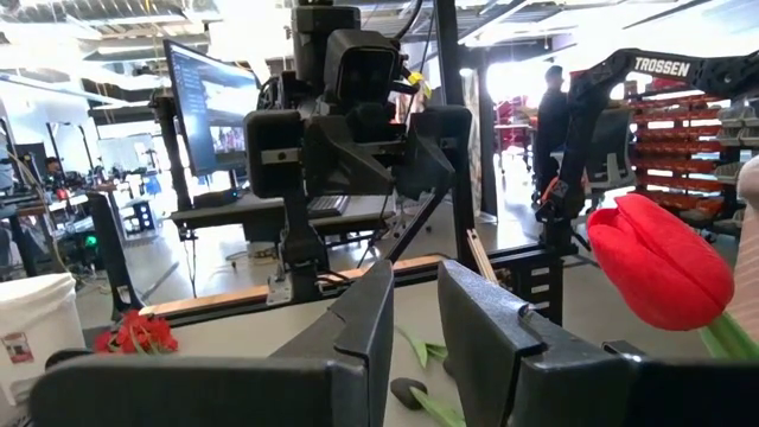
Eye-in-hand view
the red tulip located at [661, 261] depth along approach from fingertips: 1.1 centimetres
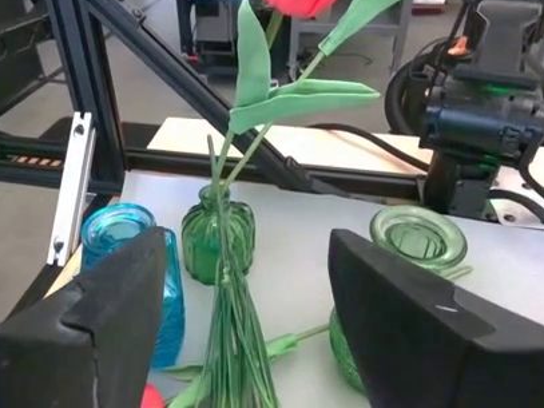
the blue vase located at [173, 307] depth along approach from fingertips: 12.5 centimetres
